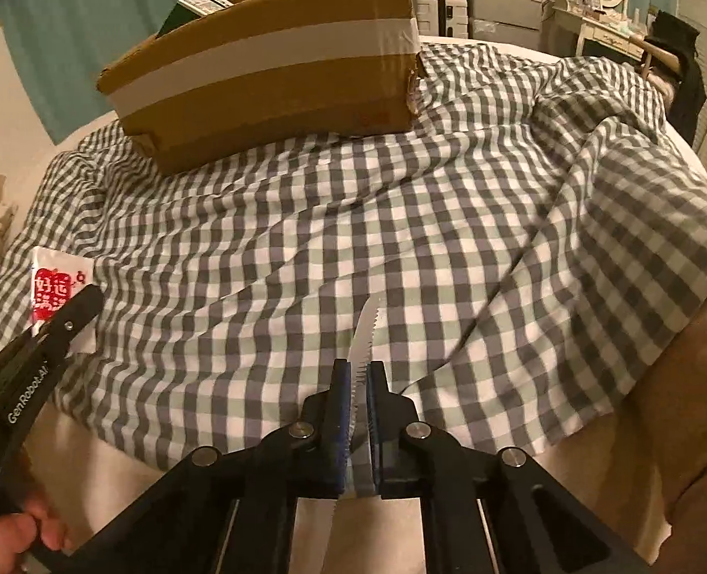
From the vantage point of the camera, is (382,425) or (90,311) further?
(90,311)

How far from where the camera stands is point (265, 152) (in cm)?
25.4

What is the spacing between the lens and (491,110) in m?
0.248

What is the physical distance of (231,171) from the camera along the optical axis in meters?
0.258

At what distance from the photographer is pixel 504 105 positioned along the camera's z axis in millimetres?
248

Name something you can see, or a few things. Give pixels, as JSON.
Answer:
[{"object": "dressing table", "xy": [605, 26]}]

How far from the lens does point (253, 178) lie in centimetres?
24.1

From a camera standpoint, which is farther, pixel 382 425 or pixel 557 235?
pixel 557 235

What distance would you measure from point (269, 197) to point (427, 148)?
0.125m

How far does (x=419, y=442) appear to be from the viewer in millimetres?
72

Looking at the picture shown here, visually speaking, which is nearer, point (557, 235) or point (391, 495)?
point (391, 495)

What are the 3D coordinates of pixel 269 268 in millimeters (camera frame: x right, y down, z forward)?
(-53, -12, 192)

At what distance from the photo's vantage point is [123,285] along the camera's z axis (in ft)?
0.671

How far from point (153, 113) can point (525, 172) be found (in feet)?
1.055

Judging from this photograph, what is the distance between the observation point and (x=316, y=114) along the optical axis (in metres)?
0.229

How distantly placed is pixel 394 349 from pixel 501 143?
0.679ft

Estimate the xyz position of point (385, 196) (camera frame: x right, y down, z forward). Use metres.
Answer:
(0.022, -0.063, 0.212)

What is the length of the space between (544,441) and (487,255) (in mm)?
108
